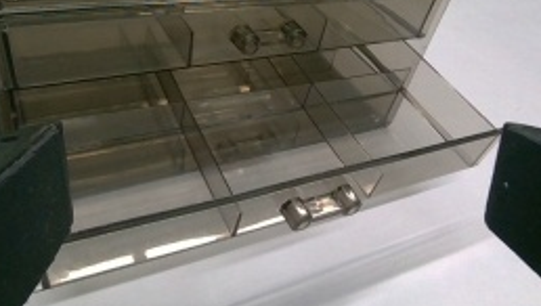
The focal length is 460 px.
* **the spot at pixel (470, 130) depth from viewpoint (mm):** 247
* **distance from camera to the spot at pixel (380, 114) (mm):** 298
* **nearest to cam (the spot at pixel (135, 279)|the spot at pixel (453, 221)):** spot at pixel (135, 279)
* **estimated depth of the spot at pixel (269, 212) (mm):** 183
